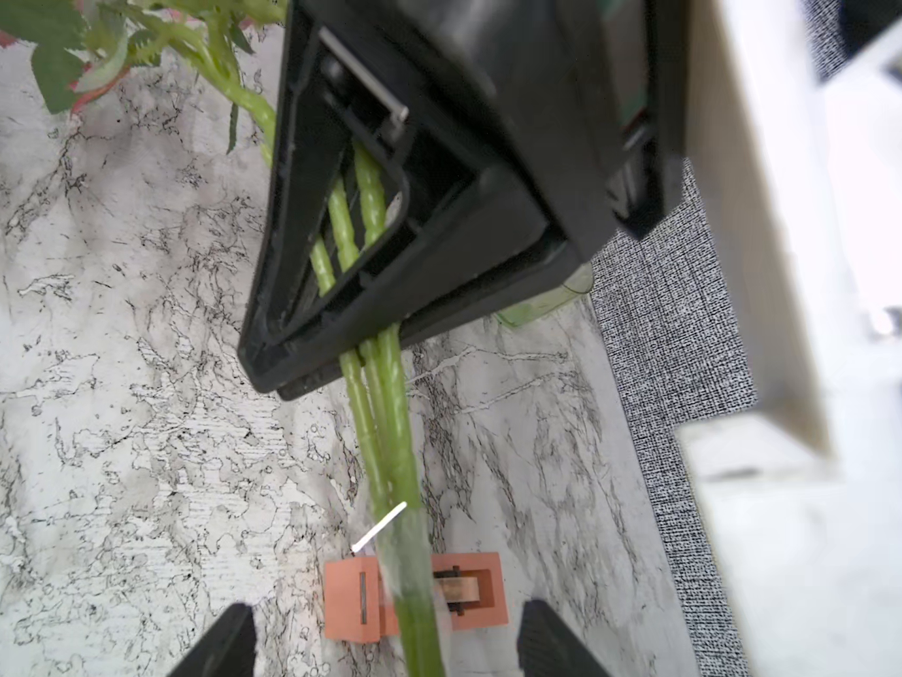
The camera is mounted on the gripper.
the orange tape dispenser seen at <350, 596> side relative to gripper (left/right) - left
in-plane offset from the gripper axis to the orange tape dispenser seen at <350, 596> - left 2.8 centimeters and down 14.2 centimeters
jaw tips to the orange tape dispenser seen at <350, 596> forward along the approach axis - 12.3 centimeters
